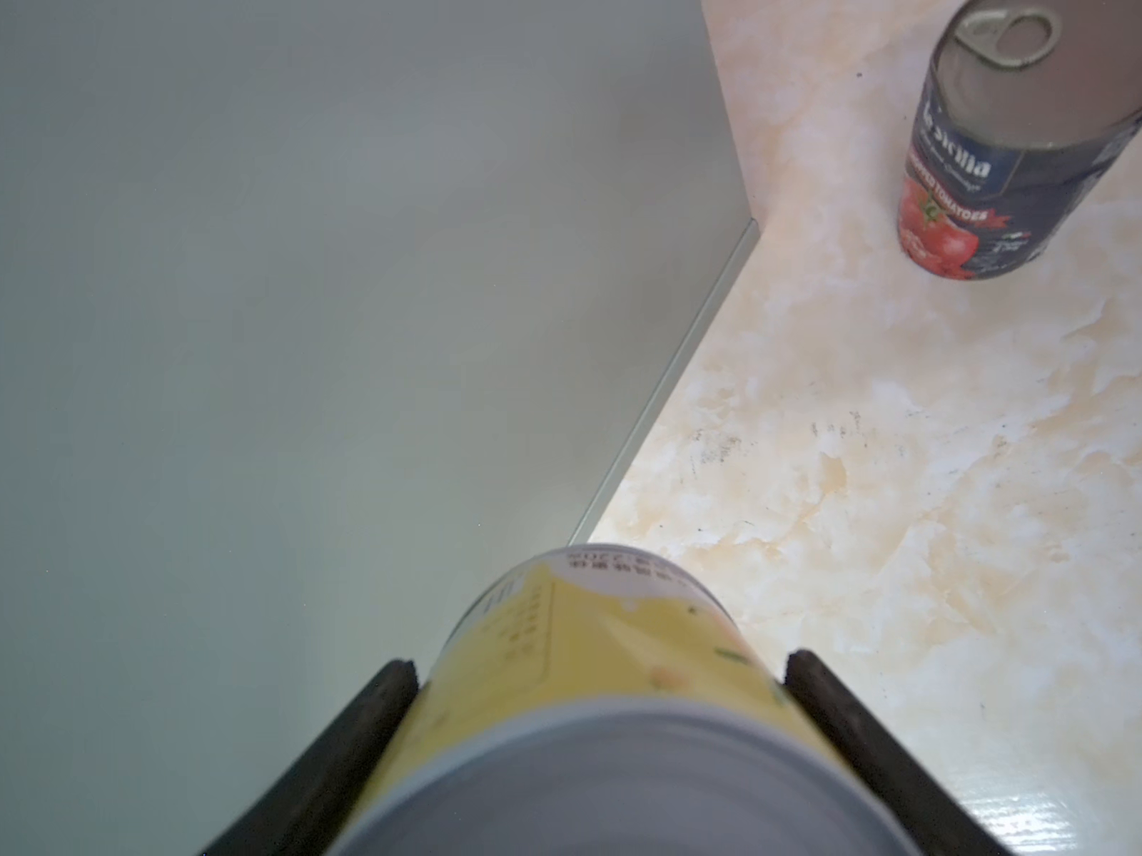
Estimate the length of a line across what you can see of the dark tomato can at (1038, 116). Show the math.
True size ≈ 7.8 cm
Edges: (940, 37), (1106, 171)
Size in pixels = √((1106 - 940)² + (171 - 37)²) = 213 px
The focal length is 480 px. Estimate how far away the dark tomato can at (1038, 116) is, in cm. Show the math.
Distance from the camera = focal length · true size / size in pixels = 480 · 7.8 / 213 = 17.6 cm
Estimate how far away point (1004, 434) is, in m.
0.24
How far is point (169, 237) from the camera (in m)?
0.09
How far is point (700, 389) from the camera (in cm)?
31.3
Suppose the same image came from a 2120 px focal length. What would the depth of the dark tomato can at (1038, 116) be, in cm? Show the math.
Distance from the camera = focal length · true size / size in pixels = 2120 · 7.8 / 213 = 77.6 cm
